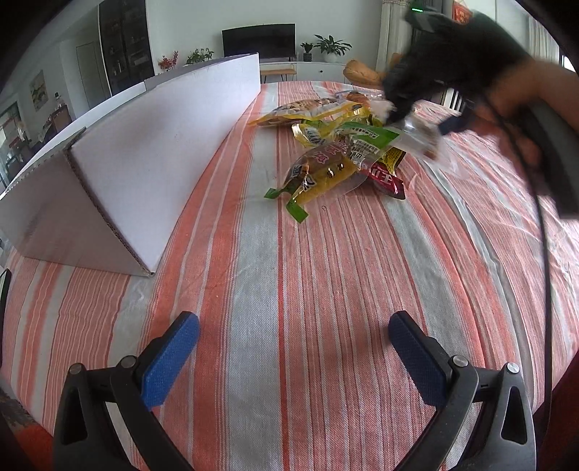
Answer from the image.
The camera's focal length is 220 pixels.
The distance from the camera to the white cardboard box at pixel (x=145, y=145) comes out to 4.2in.
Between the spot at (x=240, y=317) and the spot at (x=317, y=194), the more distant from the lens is the spot at (x=317, y=194).
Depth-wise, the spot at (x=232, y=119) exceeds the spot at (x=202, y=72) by 4.7in.
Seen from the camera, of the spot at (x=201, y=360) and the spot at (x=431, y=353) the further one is the spot at (x=201, y=360).
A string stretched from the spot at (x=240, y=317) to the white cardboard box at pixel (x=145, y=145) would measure 4.8in.
